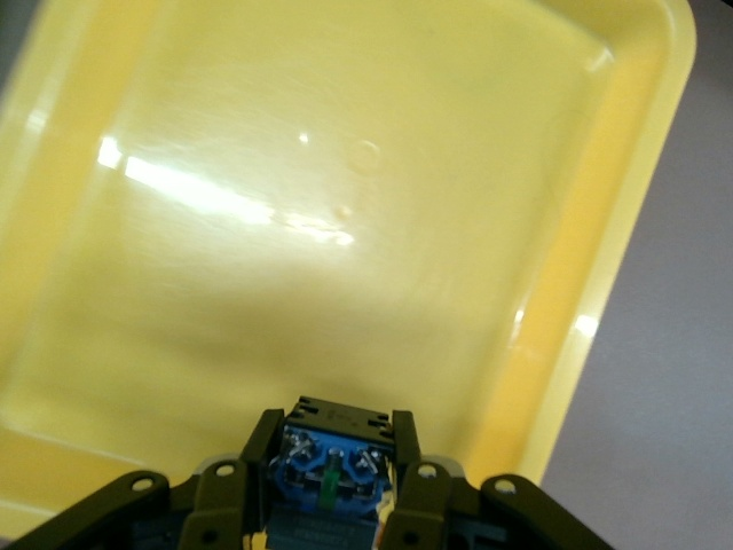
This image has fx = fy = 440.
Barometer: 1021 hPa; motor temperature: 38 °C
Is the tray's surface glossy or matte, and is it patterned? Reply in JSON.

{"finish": "glossy", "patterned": false}

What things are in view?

Yellow tray, black and blue gripper, grey surface.

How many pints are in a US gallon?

8 pints

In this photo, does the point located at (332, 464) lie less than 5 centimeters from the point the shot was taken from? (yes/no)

No.

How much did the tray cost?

Can't tell from the photo.

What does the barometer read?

The barometer reads 1021 hPa.

